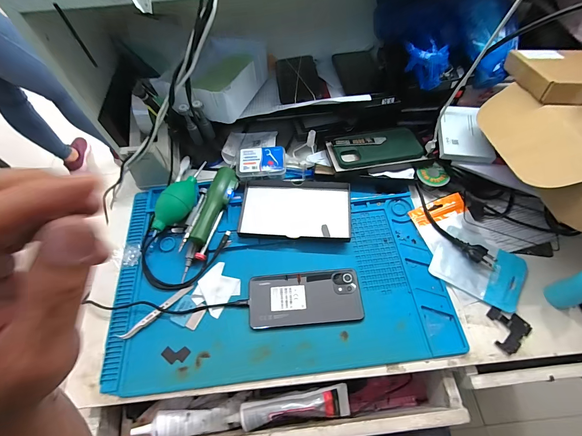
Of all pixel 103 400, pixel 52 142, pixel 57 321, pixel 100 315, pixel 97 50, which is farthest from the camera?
pixel 52 142

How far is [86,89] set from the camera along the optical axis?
441 millimetres

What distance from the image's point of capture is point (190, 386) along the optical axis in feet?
1.190

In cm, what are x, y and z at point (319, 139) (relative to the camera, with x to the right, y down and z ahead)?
(5.4, -14.7, 53.2)

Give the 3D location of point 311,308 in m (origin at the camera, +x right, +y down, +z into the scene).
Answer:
(0.029, 0.127, 0.398)

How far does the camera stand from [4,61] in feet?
3.254

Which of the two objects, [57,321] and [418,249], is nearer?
[57,321]

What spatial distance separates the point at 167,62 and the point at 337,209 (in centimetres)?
37.7

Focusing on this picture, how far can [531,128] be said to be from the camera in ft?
1.191

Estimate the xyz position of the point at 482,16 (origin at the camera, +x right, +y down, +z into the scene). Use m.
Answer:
(0.285, -0.300, 0.425)

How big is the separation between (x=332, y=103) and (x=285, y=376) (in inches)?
16.68

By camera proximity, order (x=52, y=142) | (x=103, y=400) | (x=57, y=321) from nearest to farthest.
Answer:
(x=57, y=321) < (x=103, y=400) < (x=52, y=142)

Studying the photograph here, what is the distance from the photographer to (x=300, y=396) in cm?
38.0

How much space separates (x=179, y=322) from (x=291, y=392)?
182 millimetres

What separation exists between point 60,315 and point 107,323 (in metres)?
0.338

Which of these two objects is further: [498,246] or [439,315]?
[498,246]

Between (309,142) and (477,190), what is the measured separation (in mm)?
295

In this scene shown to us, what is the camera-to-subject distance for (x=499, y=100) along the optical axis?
0.408 m

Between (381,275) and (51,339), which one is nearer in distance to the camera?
(51,339)

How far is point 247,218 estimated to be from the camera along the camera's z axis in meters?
0.474

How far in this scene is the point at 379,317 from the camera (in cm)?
39.5

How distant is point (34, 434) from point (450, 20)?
0.661m

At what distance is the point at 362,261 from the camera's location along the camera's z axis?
0.436 meters
